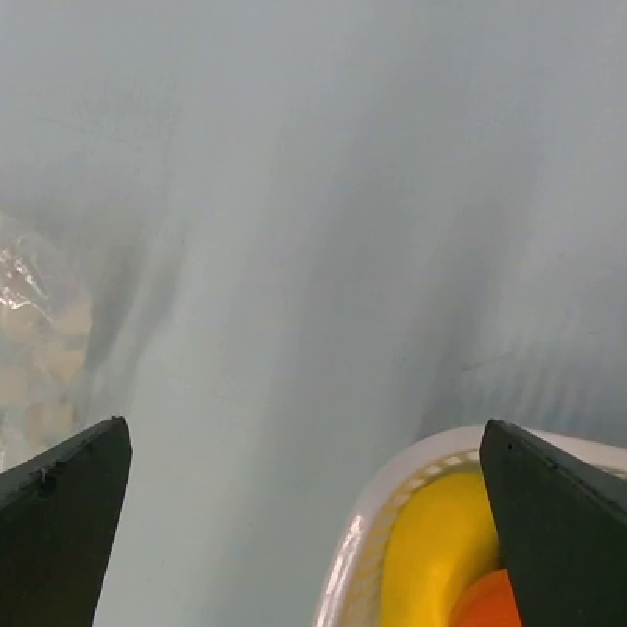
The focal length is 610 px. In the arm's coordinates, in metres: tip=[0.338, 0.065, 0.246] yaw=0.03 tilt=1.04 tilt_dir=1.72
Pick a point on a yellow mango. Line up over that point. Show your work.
Yellow mango: pixel (443, 545)
Spot straight below the gripper: (383, 439)
Offset right in the image ≈ 0.034 m
Offset up in the image ≈ -0.053 m
Image right, in the arm's axes = (cos(yaw), sin(yaw)) = (cos(0.03), sin(0.03)) = (1.000, 0.030)
Image up, in the arm's axes = (-sin(yaw), cos(yaw)) = (-0.030, 1.000)
Move = offset right · image right + offset up · image up = 0.034 · (1.000, 0.030) + (-0.053) · (-0.030, 1.000) = (0.036, -0.052) m
New position = tip + move = (0.338, 0.065) + (0.036, -0.052) = (0.374, 0.013) m
Length of the move = √(0.036² + (-0.052)²) = 0.063 m
Already lined up (within 0.02 m)? 0.063 ≥ 0.02, so no
